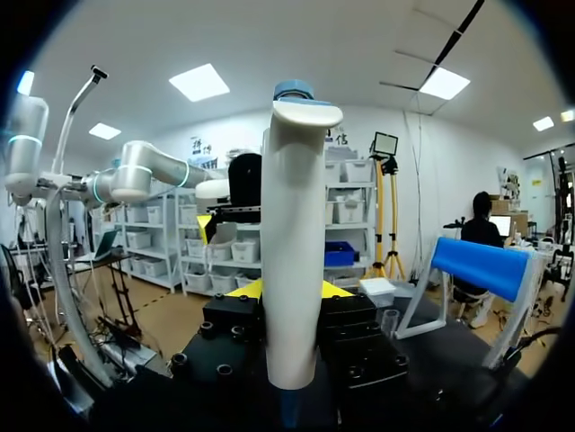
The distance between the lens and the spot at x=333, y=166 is 1.92 m.
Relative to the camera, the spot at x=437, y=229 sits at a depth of 2.21 m.
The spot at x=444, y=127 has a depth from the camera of 2.20 m.
